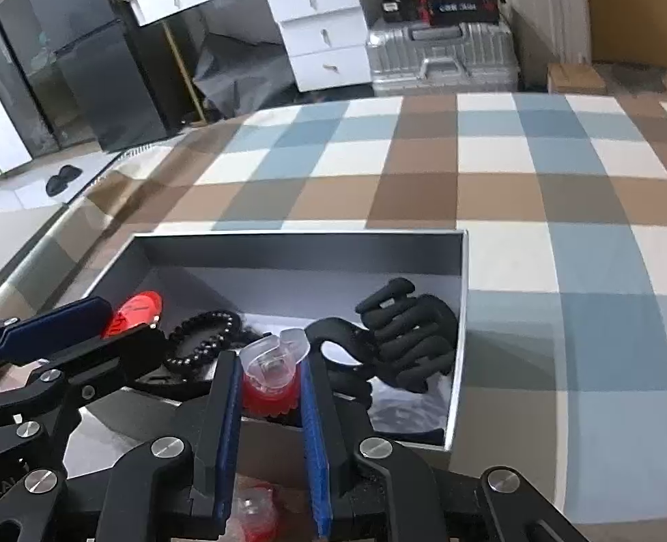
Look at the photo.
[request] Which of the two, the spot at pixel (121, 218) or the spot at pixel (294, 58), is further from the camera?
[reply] spot at pixel (294, 58)
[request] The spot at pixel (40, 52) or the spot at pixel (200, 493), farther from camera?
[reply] spot at pixel (40, 52)
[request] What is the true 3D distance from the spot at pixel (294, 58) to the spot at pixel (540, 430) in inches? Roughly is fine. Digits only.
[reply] 64
